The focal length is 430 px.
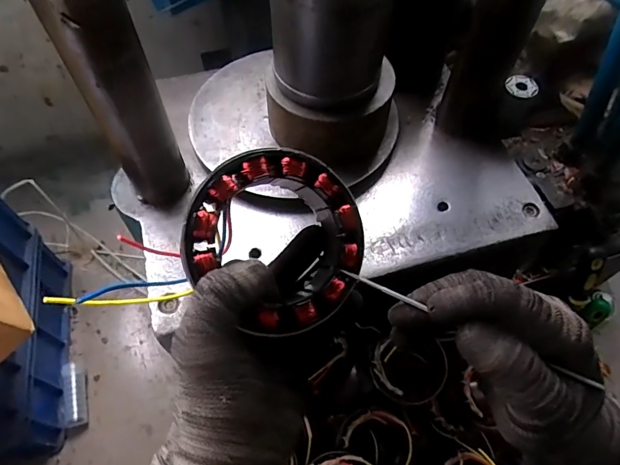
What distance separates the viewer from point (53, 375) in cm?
80.2

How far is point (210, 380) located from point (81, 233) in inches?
33.01

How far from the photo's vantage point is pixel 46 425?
2.394 feet

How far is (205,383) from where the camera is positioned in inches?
8.68

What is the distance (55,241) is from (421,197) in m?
0.86

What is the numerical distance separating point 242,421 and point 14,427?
0.62m

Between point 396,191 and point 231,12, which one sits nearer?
point 396,191

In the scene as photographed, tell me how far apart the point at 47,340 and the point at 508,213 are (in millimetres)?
823

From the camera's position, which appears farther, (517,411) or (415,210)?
(415,210)

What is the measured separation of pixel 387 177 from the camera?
525 mm

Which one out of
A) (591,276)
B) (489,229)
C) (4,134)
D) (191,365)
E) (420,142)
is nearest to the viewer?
(191,365)

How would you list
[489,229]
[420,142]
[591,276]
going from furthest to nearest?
[591,276], [420,142], [489,229]

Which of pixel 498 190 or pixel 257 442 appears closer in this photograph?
pixel 257 442

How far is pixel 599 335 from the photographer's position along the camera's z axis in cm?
87.4

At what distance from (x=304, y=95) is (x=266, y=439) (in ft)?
1.10

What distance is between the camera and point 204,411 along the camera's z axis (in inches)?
8.68

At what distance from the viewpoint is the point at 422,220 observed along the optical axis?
490mm

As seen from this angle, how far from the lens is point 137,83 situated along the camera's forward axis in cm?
38.6

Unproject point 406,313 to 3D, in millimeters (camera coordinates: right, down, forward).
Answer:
(61, 51, 267)

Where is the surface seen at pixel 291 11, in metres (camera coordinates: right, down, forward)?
(-0.016, -0.195, 0.376)

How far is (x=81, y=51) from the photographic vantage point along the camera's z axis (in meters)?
0.33

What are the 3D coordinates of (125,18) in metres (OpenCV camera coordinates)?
(-0.148, -0.172, 0.342)

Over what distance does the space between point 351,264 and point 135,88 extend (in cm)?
26.3
